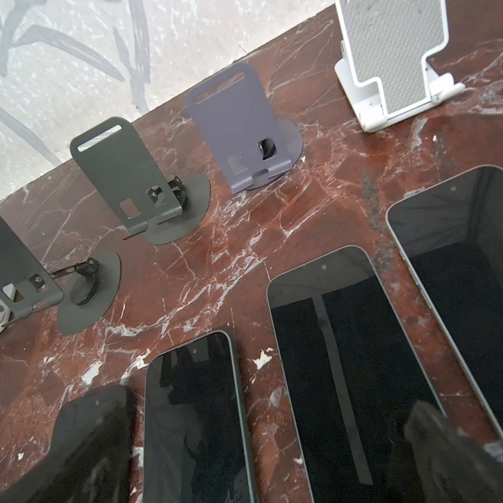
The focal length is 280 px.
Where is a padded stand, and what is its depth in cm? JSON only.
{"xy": [253, 142], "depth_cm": 23.1}
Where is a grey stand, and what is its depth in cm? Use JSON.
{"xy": [161, 208], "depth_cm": 24.8}
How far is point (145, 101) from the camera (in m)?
0.47
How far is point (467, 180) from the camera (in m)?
0.18
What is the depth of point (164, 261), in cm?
26.7
